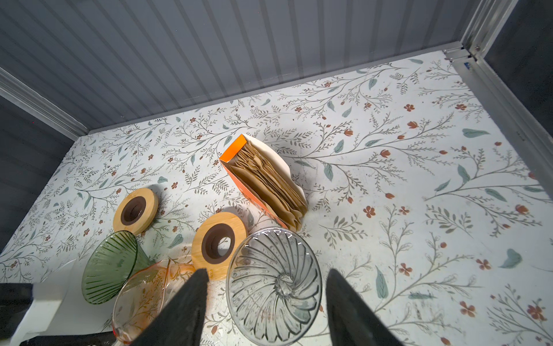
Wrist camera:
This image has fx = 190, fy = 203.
A ruler laid along the brown paper coffee filters would read about 13.5 centimetres.
The breadth of the brown paper coffee filters is about 4.7 centimetres.
